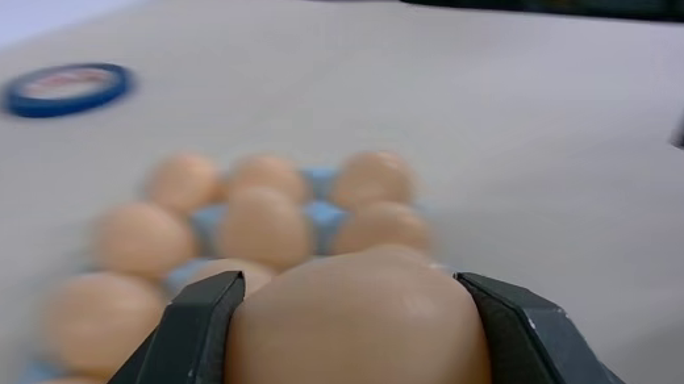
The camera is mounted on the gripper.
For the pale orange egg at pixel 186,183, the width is 3.9 cm.
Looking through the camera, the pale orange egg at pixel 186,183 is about 26.7 cm away.
